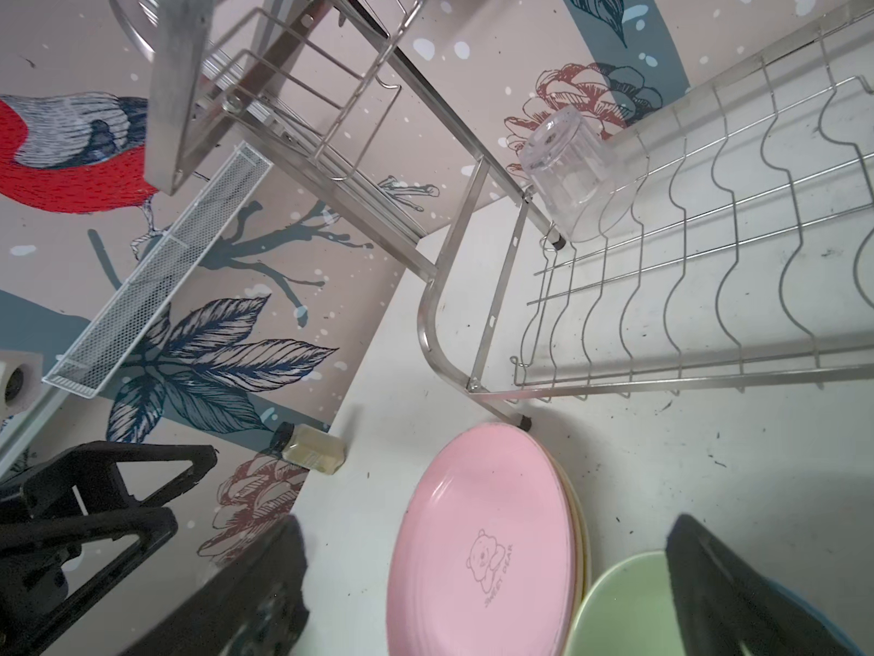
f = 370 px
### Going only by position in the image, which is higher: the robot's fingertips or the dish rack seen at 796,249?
the dish rack seen at 796,249

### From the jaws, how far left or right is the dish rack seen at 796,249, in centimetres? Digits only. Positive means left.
-23.1

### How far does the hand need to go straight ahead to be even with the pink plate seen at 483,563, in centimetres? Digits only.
12.4

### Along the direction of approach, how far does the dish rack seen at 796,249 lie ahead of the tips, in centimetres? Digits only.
20.0

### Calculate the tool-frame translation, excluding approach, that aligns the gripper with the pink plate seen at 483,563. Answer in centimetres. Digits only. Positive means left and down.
0.1, 21.2

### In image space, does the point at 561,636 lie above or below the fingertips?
below

